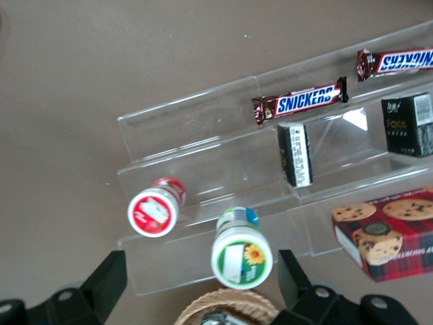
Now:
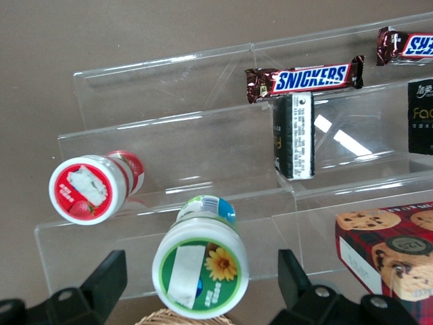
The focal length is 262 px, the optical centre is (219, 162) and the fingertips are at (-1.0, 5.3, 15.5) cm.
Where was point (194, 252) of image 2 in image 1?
[236, 249]
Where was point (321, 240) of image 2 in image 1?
[324, 229]
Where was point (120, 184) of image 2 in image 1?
[175, 206]
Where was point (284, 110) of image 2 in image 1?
[285, 138]
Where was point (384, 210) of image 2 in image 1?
[366, 203]
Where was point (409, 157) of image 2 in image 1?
[389, 156]
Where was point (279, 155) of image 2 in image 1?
[286, 170]
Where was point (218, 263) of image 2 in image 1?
[252, 253]
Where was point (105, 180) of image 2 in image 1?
[166, 205]
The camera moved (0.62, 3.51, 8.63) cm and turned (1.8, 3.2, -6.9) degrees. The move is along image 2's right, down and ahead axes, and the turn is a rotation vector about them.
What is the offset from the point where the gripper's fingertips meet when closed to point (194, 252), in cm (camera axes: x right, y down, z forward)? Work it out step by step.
In image 1: (236, 249)
Lens distortion: small
With the camera's turn undone = (236, 249) rotated by (-1.8, -3.2, 6.9) degrees = (210, 259)
Shift in x = 210 - 194 = 16 px
Pixels from centre = 210 - 219 = -9 px
Depth = (focal length * move right - pixels from centre * move ahead) / shift = (262 * 0.62 - (-9) * 8.63) / 16 = (162.44 - (-77.67)) / 16 = 240.11 / 16 = 15.0 cm
Right of the camera = (x - centre x) * depth / focal length = (194 - 219) * 15.0 / 262 = -1.4 cm
Down from the camera = (y - centre y) * depth / focal length = (252 - 162) * 15.0 / 262 = 5.2 cm
From the fingertips = (right, down, depth) - fingertips = (-1.4, 5.2, 15.0) - (-1.0, 5.3, 15.5) = (-0.4, -0.1, -0.5) cm
Between the fingers? yes
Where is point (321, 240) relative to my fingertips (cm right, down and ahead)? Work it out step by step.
In image 1: (324, 229)
Lens distortion: small
With the camera's turn undone = (324, 229) rotated by (-1.8, -3.2, 6.9) degrees = (299, 248)
Shift in x = 299 - 321 = -22 px
Pixels from centre = 299 - 219 = 80 px
Depth = (focal length * move right - pixels from centre * move ahead) / shift = (262 * 0.62 - 80 * 8.63) / (-22) = (162.44 - 690.4) / (-22) = -527.96 / (-22) = 24.0 cm
Right of the camera = (x - centre x) * depth / focal length = (321 - 219) * 24.0 / 262 = 9.3 cm
Down from the camera = (y - centre y) * depth / focal length = (240 - 162) * 24.0 / 262 = 7.1 cm
From the fingertips = (right, down, depth) - fingertips = (9.3, 7.1, 24.0) - (-1.0, 5.3, 15.5) = (10.3, 1.8, 8.5) cm
Between the fingers? no
